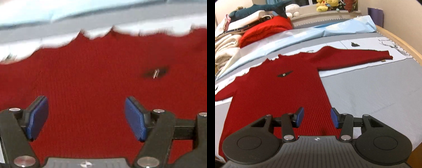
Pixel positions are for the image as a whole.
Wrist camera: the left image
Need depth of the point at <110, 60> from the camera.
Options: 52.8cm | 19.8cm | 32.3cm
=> 52.8cm
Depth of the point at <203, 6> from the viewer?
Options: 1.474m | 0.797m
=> 0.797m
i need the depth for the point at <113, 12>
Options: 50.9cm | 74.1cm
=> 74.1cm
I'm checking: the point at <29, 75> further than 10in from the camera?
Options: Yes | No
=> Yes
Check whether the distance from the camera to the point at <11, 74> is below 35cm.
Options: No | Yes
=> No
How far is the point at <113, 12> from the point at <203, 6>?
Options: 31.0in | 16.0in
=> 16.0in
